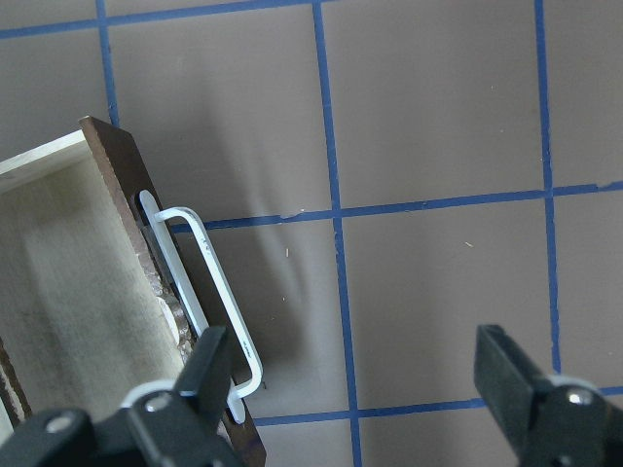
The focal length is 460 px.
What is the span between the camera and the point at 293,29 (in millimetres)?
492

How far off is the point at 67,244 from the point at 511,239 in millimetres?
445

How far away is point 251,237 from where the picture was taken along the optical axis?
0.510 metres

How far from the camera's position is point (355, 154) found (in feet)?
1.645

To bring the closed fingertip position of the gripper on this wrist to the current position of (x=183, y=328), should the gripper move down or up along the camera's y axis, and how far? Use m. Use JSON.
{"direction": "down", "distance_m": 0.035}

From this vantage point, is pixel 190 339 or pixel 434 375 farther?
pixel 434 375

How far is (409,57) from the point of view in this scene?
1.615 feet

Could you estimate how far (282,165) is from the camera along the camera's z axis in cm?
50.4

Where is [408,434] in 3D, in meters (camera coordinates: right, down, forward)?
(0.103, 0.235, 0.527)

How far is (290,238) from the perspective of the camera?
51.0cm

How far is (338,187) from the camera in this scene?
0.505 metres

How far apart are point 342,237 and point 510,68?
258 millimetres

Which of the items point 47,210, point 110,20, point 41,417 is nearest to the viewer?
point 41,417

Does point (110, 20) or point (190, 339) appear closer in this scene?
point (190, 339)

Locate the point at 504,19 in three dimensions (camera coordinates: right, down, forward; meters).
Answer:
(0.198, -0.227, 0.487)

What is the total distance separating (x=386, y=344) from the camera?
518mm

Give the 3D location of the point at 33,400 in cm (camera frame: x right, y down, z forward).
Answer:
(-25.0, 14.8, 39.6)

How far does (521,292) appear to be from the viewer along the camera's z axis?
0.512 m

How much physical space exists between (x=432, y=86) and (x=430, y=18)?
0.232 feet

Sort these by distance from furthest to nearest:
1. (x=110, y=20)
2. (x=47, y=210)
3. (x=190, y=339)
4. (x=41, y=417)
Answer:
(x=110, y=20) → (x=47, y=210) → (x=190, y=339) → (x=41, y=417)

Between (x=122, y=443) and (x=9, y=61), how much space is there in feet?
1.816

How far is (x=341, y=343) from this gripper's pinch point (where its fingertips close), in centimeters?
37.1

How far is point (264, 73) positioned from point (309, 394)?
0.364 meters

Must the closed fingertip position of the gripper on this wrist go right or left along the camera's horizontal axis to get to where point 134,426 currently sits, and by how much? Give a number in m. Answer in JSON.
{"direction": "left", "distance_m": 0.050}

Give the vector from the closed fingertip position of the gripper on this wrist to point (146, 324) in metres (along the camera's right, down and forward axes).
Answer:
(-0.161, 0.042, 0.236)

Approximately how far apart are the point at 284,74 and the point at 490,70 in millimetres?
222

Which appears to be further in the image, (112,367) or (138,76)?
(138,76)
